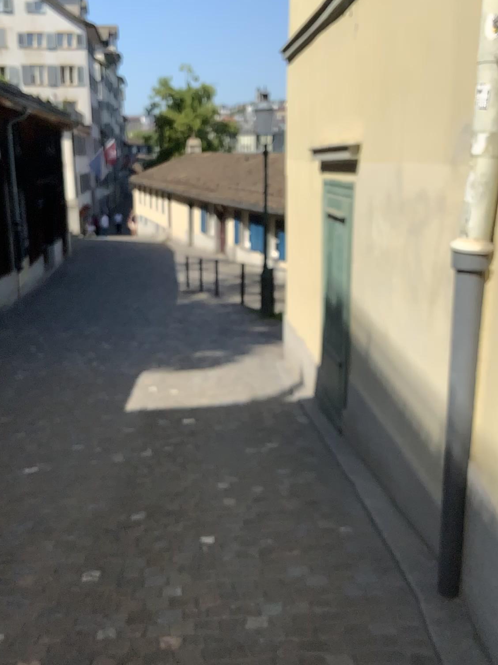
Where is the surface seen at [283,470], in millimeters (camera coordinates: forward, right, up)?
(4695, 225, -910)

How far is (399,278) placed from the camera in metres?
3.77

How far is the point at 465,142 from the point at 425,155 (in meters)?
0.48

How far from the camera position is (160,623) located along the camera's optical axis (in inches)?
109

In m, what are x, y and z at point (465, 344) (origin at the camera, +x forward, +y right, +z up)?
(2.70, 0.82, -0.05)

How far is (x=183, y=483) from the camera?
450 cm

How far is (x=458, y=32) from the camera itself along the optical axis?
289 centimetres

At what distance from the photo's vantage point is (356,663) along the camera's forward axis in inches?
96.8

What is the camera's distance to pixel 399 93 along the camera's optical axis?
3.80m

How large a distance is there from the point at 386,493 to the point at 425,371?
0.94 meters

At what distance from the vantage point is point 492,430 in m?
2.45

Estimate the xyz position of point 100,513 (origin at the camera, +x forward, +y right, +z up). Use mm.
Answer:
(4034, -841, -1030)

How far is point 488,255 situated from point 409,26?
1.65m

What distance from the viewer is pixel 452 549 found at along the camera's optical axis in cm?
279

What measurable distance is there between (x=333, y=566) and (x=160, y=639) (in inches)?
36.0

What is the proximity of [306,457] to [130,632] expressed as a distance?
2.45 metres

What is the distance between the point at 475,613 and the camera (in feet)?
8.22
